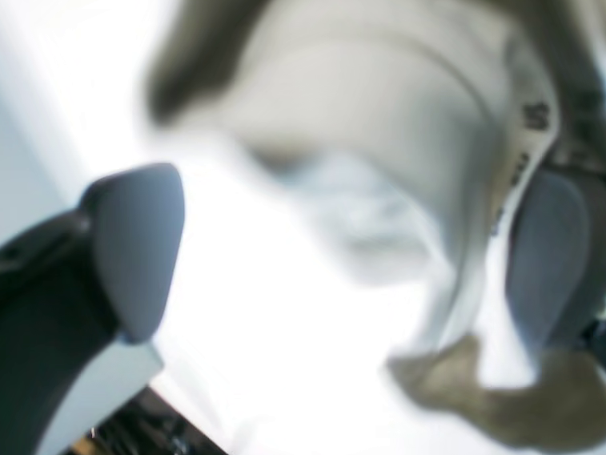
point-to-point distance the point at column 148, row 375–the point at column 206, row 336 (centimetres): 28.7
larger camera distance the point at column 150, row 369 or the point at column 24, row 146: point at column 150, row 369
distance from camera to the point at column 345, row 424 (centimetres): 35.1
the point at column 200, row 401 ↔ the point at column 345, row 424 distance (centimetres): 39.5
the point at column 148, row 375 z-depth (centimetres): 69.3
